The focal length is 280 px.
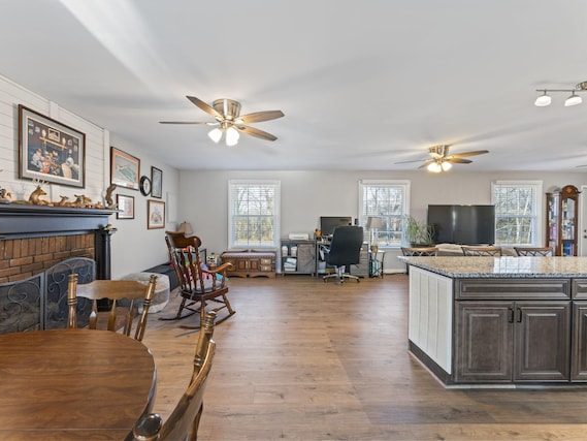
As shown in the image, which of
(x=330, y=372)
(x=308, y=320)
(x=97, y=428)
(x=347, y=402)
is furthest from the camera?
(x=308, y=320)

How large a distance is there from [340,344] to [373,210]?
426 centimetres

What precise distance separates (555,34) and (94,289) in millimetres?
3191

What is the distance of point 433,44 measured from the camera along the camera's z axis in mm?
1910

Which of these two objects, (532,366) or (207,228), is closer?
(532,366)

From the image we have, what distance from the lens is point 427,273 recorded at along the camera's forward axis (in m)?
2.43

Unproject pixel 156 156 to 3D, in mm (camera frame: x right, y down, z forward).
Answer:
(-2481, -1153, 4920)

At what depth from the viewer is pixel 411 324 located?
2.70m

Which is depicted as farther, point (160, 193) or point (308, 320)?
point (160, 193)

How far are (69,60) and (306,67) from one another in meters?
1.75

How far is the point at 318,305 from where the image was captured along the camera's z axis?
13.4 feet

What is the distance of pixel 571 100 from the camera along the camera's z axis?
8.29 feet

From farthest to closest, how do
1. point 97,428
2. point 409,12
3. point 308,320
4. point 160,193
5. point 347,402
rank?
point 160,193, point 308,320, point 347,402, point 409,12, point 97,428

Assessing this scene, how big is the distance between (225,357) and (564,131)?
16.0 feet

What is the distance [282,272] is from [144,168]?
3431mm

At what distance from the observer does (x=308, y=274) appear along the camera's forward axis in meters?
6.27

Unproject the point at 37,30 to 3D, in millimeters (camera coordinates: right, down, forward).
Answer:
(-1588, -1177, 1657)

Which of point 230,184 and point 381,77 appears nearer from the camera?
point 381,77

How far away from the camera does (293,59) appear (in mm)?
2033

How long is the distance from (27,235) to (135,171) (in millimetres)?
2172

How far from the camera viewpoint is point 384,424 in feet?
5.74

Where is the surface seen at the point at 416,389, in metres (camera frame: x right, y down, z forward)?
(0.90, 1.25, 2.11)

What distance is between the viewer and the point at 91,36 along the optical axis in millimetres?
1708
